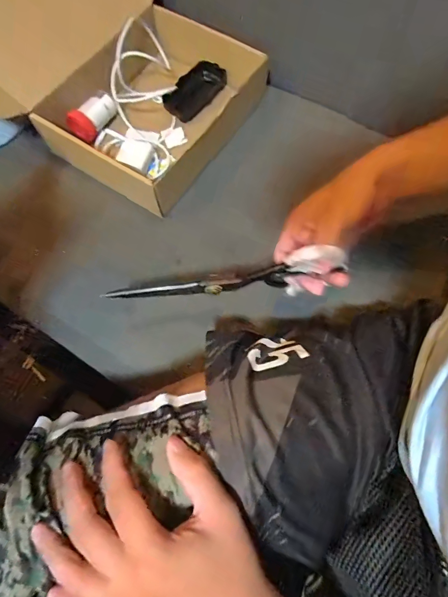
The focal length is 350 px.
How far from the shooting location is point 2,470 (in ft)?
1.211

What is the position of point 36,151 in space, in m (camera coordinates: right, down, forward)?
(-0.280, -0.219, 0.529)

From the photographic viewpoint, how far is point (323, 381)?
295 mm

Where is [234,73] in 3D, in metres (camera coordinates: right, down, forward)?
(0.017, -0.353, 0.557)

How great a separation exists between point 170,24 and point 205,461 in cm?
62.8

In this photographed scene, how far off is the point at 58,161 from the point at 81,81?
0.401 feet

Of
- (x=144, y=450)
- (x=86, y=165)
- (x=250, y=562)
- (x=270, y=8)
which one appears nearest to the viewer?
(x=250, y=562)

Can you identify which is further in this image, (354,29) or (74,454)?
(354,29)

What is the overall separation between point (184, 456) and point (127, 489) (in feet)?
0.139

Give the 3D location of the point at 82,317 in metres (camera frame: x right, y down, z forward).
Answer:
(-0.174, 0.024, 0.438)

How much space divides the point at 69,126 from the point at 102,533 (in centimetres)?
51.9

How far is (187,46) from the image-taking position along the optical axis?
56.5 cm

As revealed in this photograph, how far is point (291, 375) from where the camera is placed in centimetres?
30.4

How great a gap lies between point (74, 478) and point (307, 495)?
6.71 inches

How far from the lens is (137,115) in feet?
1.849

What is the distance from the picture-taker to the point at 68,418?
326mm

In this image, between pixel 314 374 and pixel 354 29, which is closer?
pixel 314 374

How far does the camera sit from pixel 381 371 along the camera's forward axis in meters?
0.309

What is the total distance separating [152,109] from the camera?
0.562 meters

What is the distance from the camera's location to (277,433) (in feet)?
0.907

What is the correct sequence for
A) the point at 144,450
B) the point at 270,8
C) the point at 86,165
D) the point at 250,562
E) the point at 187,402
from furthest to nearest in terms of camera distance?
the point at 270,8 → the point at 86,165 → the point at 187,402 → the point at 144,450 → the point at 250,562

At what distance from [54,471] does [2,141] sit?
0.510 m
